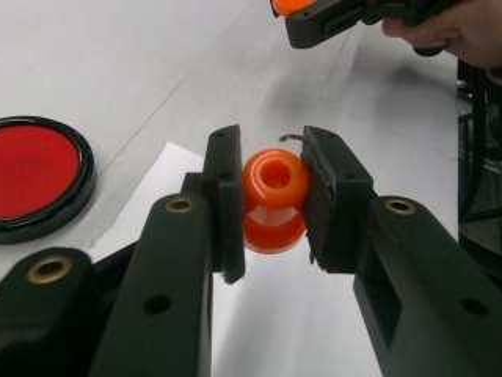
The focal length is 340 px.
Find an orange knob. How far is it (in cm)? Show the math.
Position in the image: (276, 181)
Edge pixels: (276, 150), (276, 252)
Size in pixels = 252 − 150 = 102 px
Physical size ≈ 3.1 cm
Depth = focal length × physical size / size in pixels = 340 × 3.1 / 102 = 10.3 cm
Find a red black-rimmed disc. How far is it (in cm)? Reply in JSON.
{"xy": [11, 178], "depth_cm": 15.8}
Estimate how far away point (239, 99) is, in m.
0.236
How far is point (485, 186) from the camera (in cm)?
128.0
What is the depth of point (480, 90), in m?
0.315
